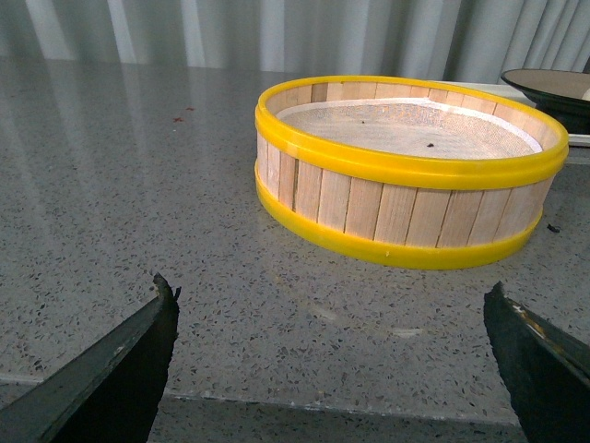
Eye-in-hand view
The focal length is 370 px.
Input: I'm trying to figure out how much farther back the spot at (472,71) is than the spot at (413,100). Any idea?
Output: Roughly 353 millimeters.
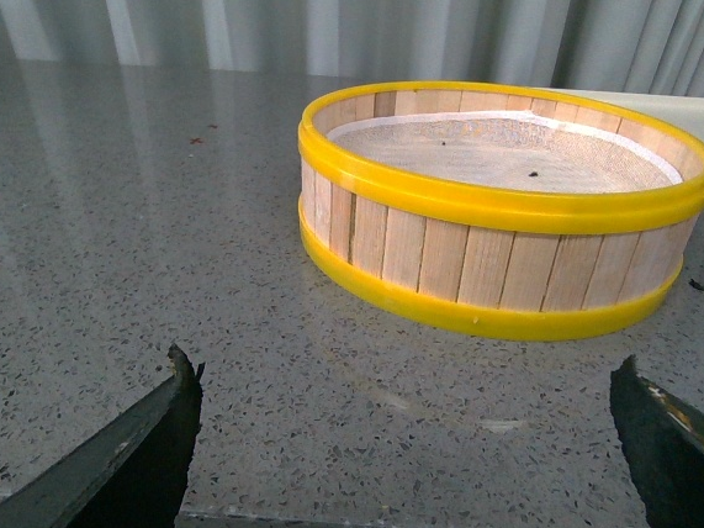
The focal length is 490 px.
Input: I'm trying to figure out how much farther back the spot at (245,218) is than the spot at (459,280). Any idea?
Output: Roughly 104 millimeters.
